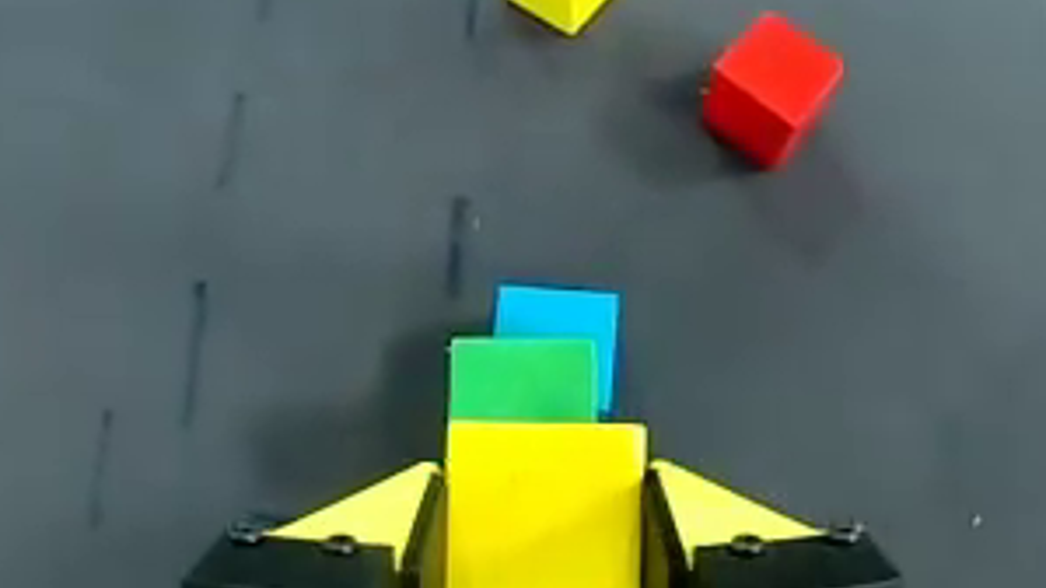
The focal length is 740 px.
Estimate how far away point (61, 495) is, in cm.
19.4
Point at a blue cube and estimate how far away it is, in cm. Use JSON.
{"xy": [550, 316], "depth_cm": 18.4}
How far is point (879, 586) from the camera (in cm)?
6.4
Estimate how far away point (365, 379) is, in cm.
20.9
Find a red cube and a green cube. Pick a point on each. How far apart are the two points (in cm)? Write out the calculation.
Red cube: at (767, 92), depth ~ 20.5 cm
Green cube: at (512, 379), depth ~ 14.8 cm
Offset in the image plane ~ 9.8 cm
Depth offset = 20.5 - 14.8 = 5.7 cm
Distance = sqrt(offset in the image plane**2 + depth offset**2) = sqrt(9.8**2 + 5.7**2) = 11.3 cm
